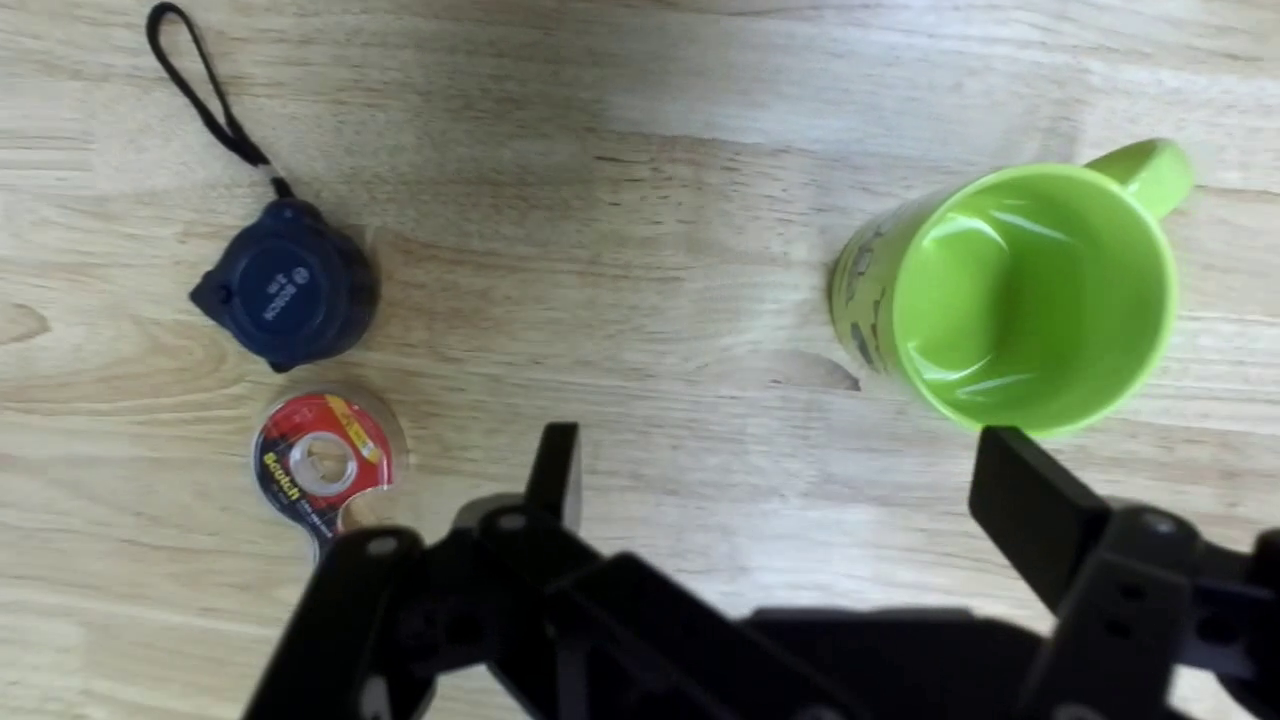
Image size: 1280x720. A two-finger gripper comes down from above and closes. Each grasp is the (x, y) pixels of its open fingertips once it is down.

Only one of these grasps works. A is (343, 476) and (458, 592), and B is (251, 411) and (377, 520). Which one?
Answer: B

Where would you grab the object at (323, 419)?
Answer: [[259, 508], [404, 394]]

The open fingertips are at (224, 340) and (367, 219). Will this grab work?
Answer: Yes

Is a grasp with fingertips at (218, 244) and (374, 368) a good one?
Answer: Yes

